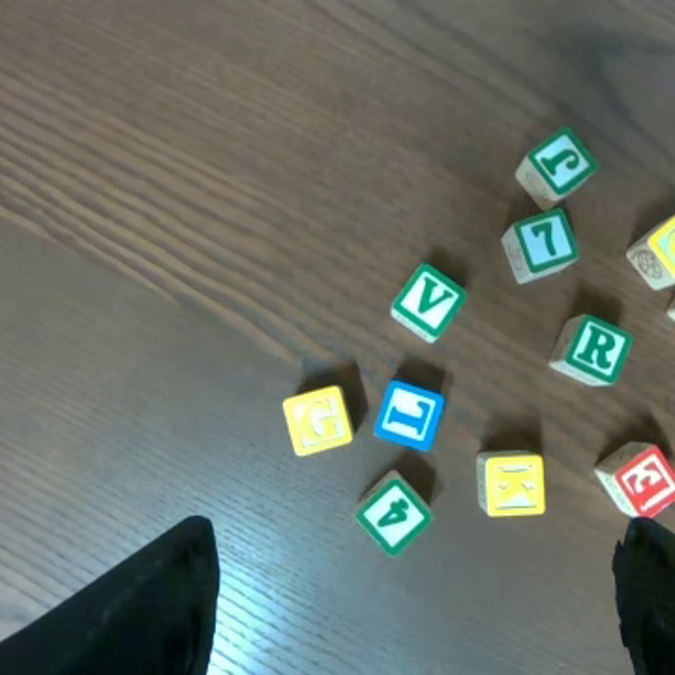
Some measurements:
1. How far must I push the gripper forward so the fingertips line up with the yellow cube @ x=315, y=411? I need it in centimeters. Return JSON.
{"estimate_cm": 19.4}
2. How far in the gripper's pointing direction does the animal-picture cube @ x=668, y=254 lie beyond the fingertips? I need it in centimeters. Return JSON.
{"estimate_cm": 25.0}
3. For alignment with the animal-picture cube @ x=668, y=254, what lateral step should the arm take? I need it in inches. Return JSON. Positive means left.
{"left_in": -5.5}
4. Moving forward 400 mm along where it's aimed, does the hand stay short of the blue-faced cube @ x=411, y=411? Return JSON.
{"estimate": false}
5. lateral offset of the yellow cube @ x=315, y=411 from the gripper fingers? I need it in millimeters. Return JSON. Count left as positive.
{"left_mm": 50}
